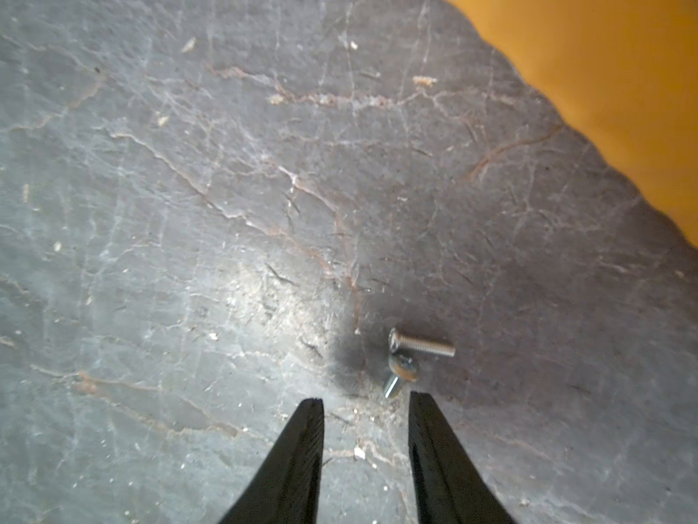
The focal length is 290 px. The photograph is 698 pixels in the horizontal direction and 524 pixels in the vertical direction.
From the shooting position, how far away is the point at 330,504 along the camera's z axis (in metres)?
0.126

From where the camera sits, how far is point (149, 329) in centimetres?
12.4

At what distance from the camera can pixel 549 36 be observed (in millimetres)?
77

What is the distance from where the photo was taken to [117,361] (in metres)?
0.130

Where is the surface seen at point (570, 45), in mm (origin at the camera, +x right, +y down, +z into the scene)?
(62, -57, 77)

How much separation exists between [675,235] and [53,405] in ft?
0.815

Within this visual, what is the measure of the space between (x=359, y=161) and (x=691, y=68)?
0.312 feet

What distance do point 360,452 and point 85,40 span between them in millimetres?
171

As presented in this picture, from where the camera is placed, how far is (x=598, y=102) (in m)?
0.079

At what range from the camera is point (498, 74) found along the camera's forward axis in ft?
0.271

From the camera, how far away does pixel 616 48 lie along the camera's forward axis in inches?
2.95

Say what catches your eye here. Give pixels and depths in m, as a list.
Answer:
- tub (679,136): 0.077 m

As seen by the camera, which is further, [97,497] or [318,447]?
[97,497]

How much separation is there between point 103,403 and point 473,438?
0.156 m

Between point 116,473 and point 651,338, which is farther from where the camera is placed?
point 116,473

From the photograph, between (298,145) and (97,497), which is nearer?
(298,145)

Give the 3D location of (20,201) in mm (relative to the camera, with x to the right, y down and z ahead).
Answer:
(-128, -22, 122)

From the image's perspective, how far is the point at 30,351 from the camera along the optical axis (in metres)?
0.137
